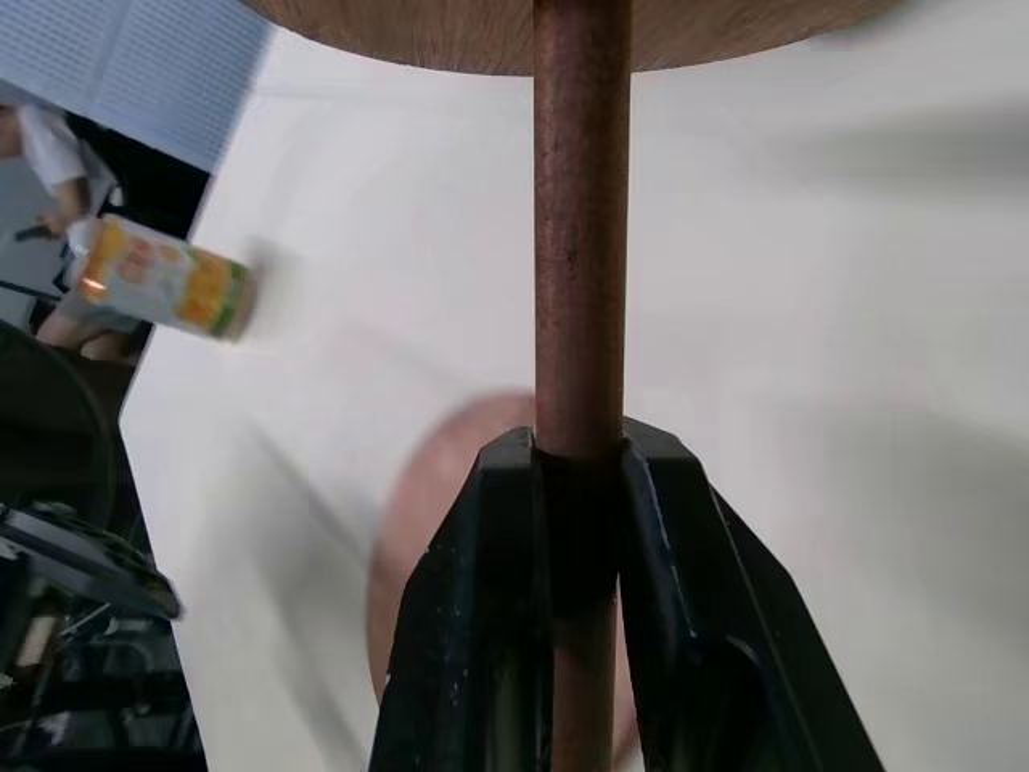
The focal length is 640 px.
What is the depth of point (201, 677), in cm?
37.6
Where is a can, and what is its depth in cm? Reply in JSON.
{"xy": [140, 272], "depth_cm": 44.1}
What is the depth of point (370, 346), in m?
0.331
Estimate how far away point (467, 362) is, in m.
0.270
